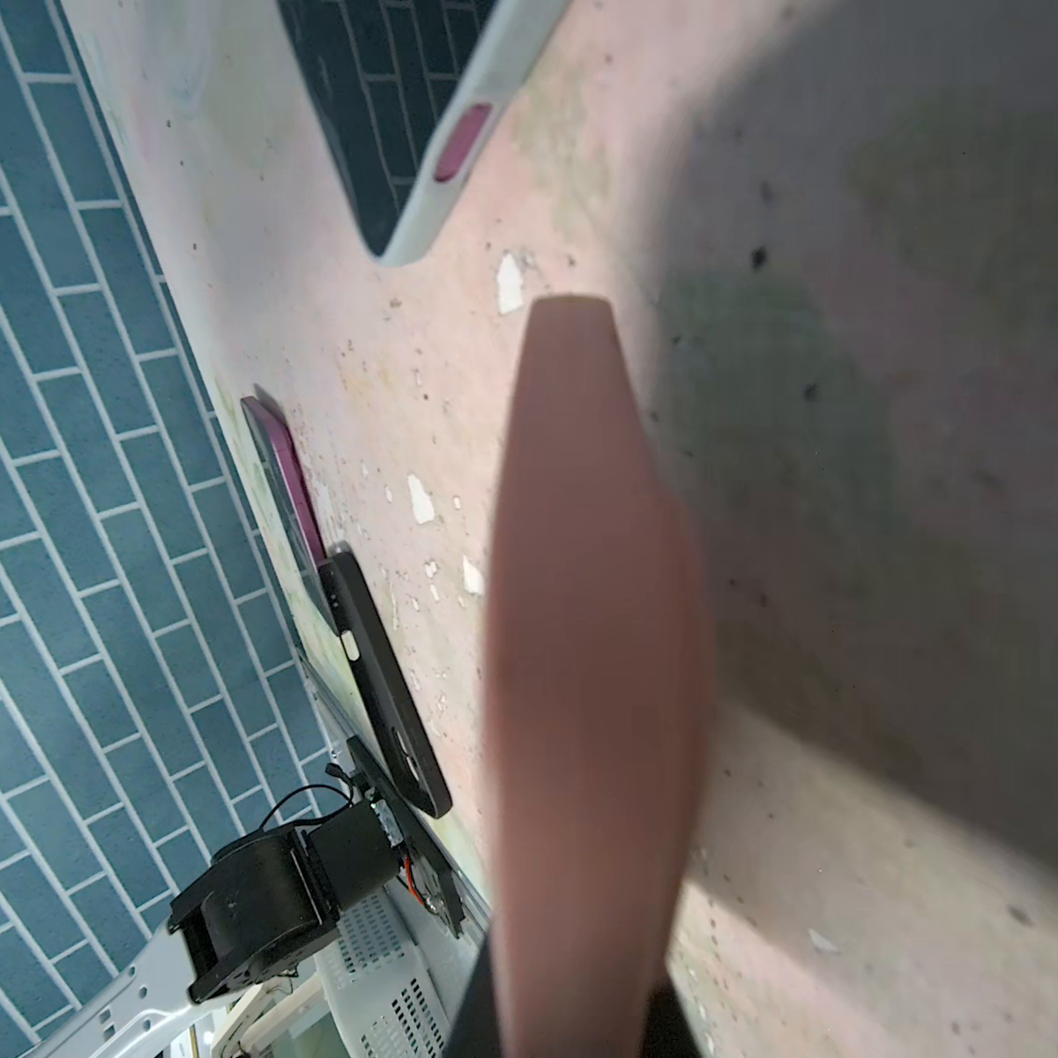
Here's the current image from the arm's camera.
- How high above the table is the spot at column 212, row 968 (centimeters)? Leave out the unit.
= 14.3
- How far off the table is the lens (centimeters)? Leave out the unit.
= 7.2
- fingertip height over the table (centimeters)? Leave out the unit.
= 4.3
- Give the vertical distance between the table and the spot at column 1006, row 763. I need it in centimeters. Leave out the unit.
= 0.0
